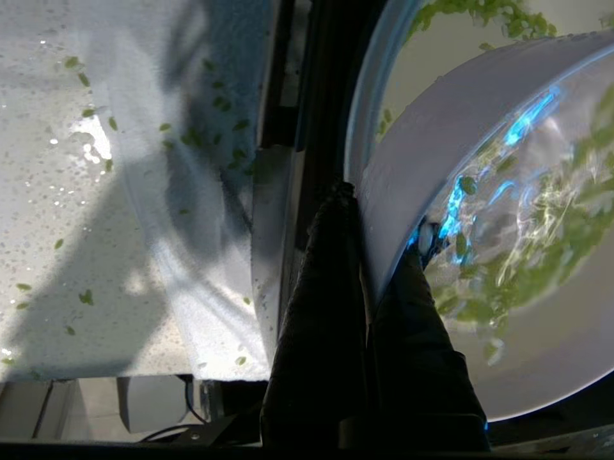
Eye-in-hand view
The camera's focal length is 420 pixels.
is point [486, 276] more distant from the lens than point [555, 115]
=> Yep.
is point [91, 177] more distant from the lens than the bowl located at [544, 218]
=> Yep.
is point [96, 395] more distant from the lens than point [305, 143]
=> Yep.
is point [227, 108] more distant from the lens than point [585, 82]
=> Yep.
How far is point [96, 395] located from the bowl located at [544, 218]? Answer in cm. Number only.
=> 157.1
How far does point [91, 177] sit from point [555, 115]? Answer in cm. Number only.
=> 27.8
